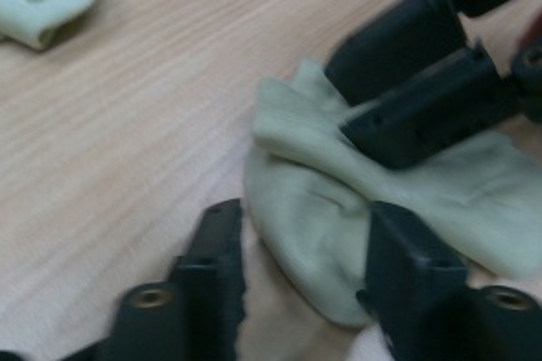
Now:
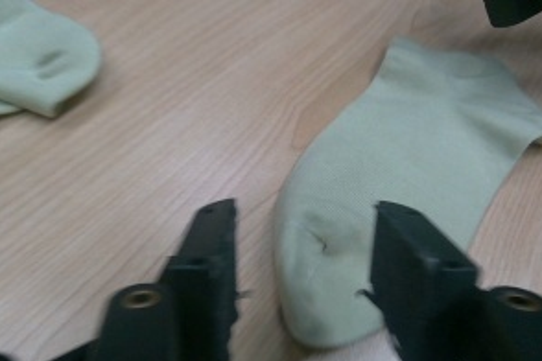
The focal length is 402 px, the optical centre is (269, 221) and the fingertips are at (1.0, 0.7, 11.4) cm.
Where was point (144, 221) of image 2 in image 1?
[136, 178]
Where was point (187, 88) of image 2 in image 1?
[204, 29]
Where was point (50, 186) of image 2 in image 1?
[28, 129]
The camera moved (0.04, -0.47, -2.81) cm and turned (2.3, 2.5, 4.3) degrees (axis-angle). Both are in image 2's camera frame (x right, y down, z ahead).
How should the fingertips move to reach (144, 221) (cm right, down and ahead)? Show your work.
Match in image 1: (136, 178)
Lens distortion: small
With the camera's turn undone = (136, 178) rotated by (-2.3, -2.5, -4.3) degrees = (114, 205)
Disparity in x = 114 − 144 = -30 px
Pixels from centre = 114 − 269 = -155 px
Depth = (focal length × move right − pixels from centre × move ahead) / disparity = (402 × 0.04 − (-155) × (-2.81)) / (-30) = (16.08 − 435.55) / (-30) = -419.47 / (-30) = 14.0 cm
Right of the camera = (x − centre x) × depth / focal length = (144 − 269) × 14.0 / 402 = -4.4 cm
Down from the camera = (y − centre y) × depth / focal length = (221 − 221) × 14.0 / 402 = 0.0 cm
From the fingertips = (right, down, depth) − fingertips = (-4.4, 0.0, 14.0) − (1.0, 0.7, 11.4) = (-5.4, -0.7, 2.6) cm
Between the fingers? no
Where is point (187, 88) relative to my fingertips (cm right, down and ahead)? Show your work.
Match in image 1: (204, 29)
Lens distortion: small
With the camera's turn undone = (204, 29) rotated by (-2.3, -2.5, -4.3) degrees = (174, 53)
Disparity in y = 53 − 88 = -35 px
Pixels from centre = 53 − 221 = -168 px
Depth = (focal length × move down − pixels from centre × move ahead) / disparity = (402 × (-0.47) − (-168) × (-2.81)) / (-35) = (-188.94 − 472.08) / (-35) = -661.02 / (-35) = 18.9 cm
Right of the camera = (x − centre x) × depth / focal length = (187 − 269) × 18.9 / 402 = -3.9 cm
Down from the camera = (y − centre y) × depth / focal length = (88 − 221) × 18.9 / 402 = -6.3 cm
From the fingertips = (right, down, depth) − fingertips = (-3.9, -6.3, 18.9) − (1.0, 0.7, 11.4) = (-4.9, -7.0, 7.5) cm
Between the fingers? no
